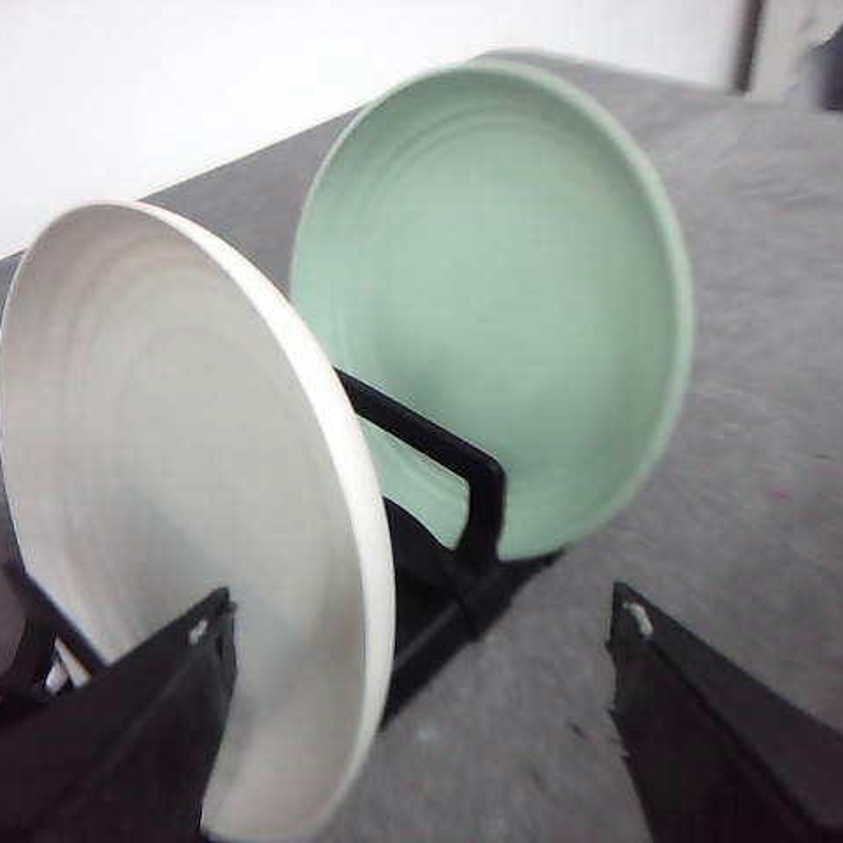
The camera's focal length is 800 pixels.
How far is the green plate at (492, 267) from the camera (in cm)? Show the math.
True span ~ 18.5 cm
Opposite edges: (361, 113), (659, 454)
Span in pixels = sqrt((659 - 361)**2 + (454 - 113)**2) = 453 px
Distance = focal length * true span / span in pixels = 800 * 18.5 / 453 = 32.7 cm
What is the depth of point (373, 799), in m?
0.29
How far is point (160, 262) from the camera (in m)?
0.25
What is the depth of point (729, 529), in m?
0.38
